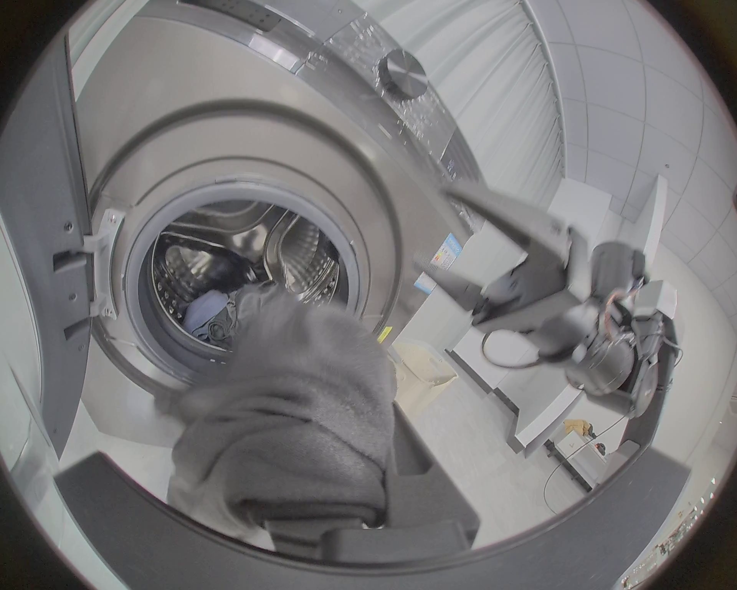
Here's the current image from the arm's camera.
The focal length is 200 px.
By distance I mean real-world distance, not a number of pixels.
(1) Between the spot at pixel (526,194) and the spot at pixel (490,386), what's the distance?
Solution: About 2.00 m
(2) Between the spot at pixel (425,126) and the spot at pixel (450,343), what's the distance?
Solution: About 2.32 m
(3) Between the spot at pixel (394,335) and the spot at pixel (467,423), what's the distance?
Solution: About 1.30 m
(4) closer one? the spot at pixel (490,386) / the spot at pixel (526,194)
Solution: The spot at pixel (526,194)
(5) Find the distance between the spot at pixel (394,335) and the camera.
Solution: About 0.41 m
